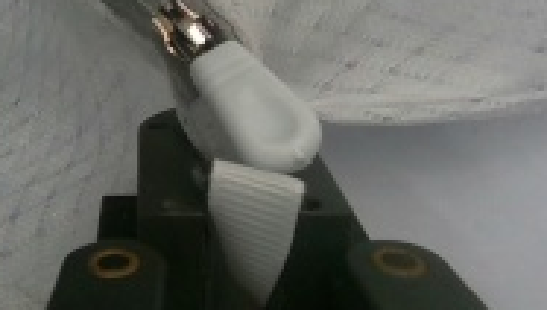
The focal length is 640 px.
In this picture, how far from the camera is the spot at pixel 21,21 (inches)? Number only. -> 5.9
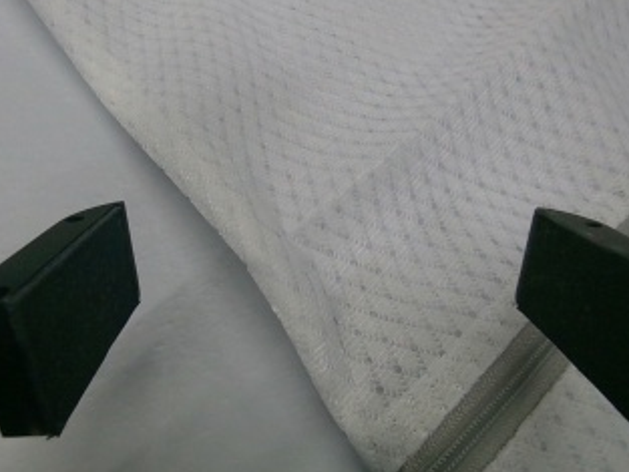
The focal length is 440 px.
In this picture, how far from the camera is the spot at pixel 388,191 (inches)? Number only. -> 5.5
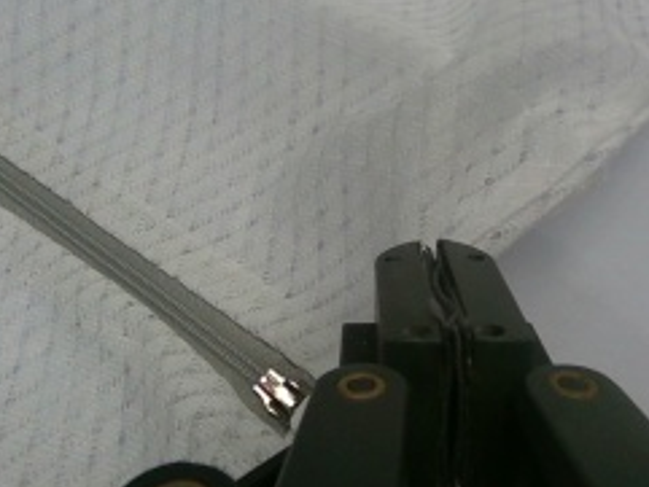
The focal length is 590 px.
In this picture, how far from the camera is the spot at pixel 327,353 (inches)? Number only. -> 5.2
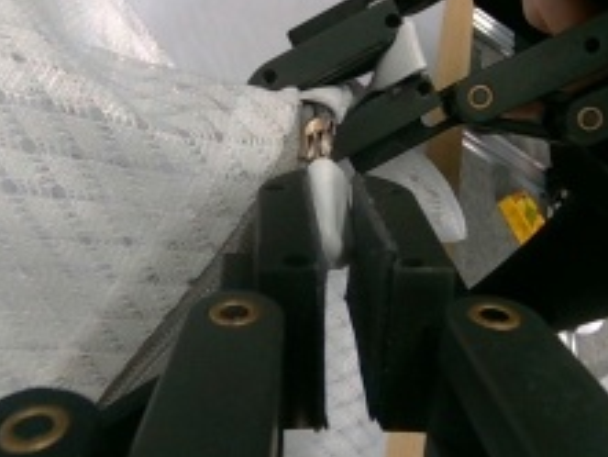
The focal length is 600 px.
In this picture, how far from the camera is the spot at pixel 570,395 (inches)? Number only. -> 2.4
